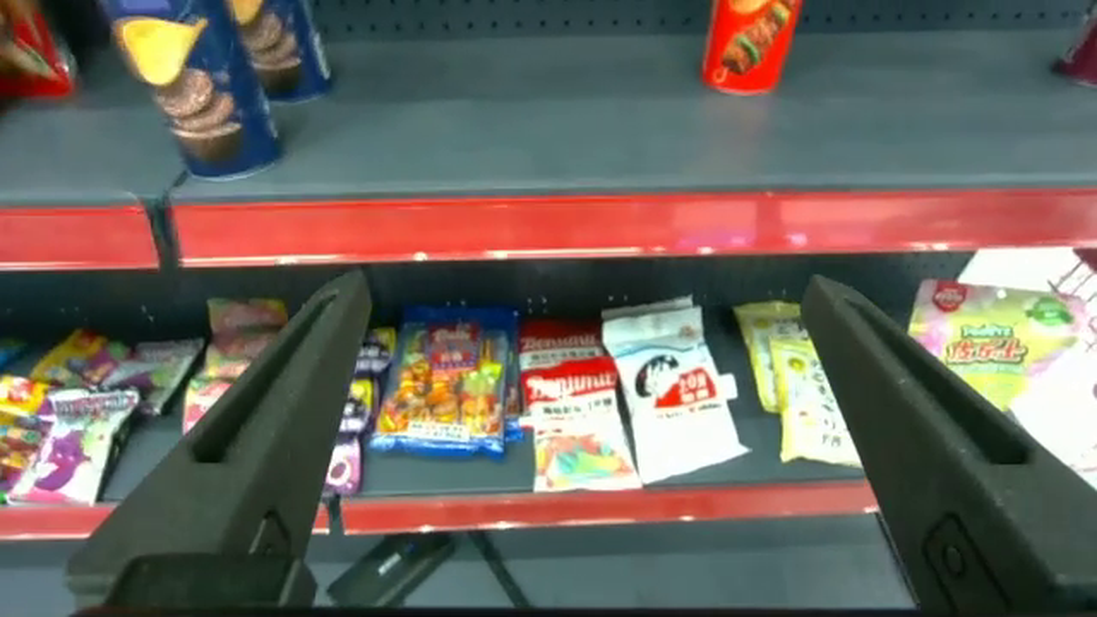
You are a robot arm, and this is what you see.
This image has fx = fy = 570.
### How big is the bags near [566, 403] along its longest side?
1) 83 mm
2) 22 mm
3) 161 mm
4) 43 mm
3

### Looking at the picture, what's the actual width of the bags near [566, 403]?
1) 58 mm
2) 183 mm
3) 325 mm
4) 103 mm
4

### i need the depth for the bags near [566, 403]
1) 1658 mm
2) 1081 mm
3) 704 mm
3

